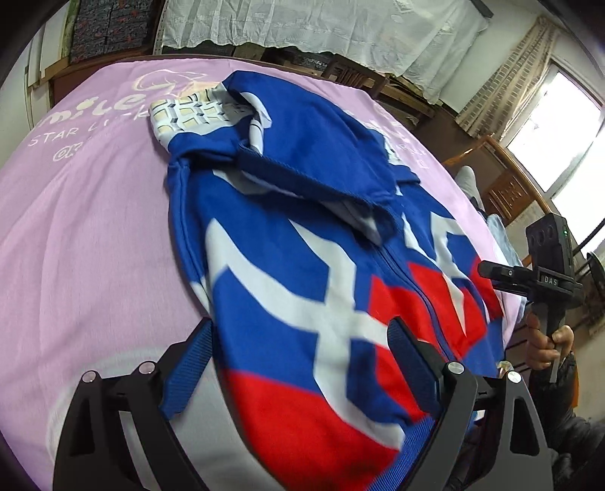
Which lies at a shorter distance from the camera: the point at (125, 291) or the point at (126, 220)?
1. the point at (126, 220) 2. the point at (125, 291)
2
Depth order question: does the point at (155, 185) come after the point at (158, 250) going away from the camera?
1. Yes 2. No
1
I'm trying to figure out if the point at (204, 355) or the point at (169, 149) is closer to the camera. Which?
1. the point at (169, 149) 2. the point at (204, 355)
2
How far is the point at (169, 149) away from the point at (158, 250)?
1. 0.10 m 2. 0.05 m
1
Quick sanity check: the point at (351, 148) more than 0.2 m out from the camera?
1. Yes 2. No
1
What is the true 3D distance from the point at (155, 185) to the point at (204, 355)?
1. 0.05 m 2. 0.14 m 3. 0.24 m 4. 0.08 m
2
